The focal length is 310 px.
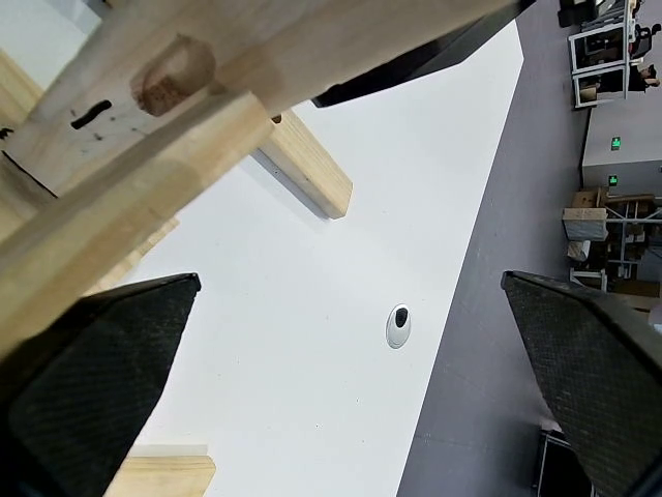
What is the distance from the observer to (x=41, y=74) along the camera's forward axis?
151 mm

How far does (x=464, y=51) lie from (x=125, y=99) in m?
0.106

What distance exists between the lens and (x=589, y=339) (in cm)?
6.3

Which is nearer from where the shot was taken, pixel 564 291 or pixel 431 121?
pixel 564 291

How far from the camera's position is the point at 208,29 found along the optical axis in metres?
0.067

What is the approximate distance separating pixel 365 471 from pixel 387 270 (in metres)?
0.234

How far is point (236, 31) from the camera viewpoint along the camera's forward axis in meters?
0.064

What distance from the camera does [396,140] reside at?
1.205 ft

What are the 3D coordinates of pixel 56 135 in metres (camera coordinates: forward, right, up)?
(0.111, -0.102, 0.046)

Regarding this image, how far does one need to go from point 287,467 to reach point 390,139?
0.349 meters

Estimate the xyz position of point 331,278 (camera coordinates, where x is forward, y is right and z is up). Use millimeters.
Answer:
(304, -11, -14)

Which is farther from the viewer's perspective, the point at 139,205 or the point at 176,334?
the point at 176,334

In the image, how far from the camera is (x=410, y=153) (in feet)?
1.275

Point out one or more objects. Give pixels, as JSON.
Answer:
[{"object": "small green light", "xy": [615, 141]}]

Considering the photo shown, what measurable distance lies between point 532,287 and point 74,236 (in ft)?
0.322

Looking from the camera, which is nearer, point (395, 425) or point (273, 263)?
point (273, 263)

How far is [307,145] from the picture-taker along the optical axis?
243 mm

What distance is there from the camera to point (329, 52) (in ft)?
0.203
